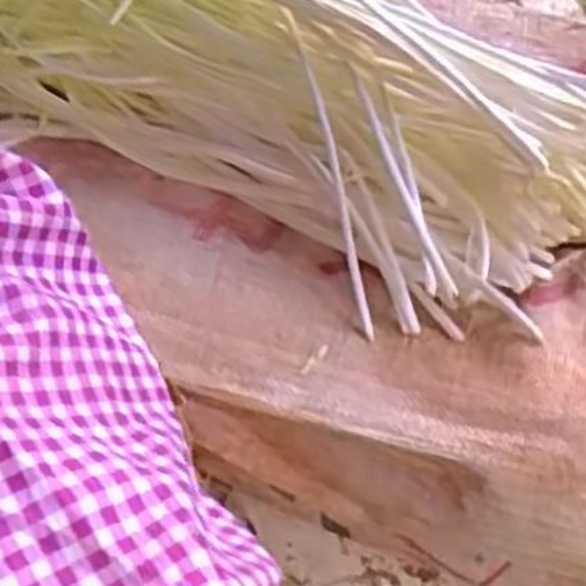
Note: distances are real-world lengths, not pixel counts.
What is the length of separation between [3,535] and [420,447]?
9.54 inches

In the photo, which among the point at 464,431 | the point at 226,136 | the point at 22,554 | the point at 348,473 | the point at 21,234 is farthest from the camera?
the point at 226,136

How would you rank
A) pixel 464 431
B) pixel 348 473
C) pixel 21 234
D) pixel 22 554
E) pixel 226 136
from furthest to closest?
pixel 226 136, pixel 348 473, pixel 464 431, pixel 21 234, pixel 22 554

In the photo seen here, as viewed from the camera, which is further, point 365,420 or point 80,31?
point 80,31

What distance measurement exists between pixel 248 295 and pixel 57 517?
282mm

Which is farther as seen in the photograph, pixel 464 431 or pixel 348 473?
pixel 348 473

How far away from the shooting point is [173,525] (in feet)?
0.909

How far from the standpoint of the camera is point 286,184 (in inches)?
21.92

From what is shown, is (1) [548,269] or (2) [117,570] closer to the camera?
(2) [117,570]

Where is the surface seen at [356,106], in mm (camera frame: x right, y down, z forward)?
(35, -103, 547)

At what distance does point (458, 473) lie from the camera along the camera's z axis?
0.468 meters

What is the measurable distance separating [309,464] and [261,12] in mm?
250

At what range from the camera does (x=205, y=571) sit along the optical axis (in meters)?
0.267

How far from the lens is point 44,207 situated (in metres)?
0.334

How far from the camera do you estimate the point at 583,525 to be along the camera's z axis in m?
0.465

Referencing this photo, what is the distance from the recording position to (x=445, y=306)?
0.518 m

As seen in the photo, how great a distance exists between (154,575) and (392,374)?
0.245 m

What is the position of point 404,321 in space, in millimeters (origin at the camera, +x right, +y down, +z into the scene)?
(57, 14, 520)

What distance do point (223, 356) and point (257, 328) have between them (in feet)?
0.081

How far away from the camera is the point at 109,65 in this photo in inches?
23.35

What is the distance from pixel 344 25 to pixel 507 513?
10.33 inches

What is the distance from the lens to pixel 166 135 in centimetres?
59.4

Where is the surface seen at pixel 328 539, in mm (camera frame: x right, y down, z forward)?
(20, 139, 584)
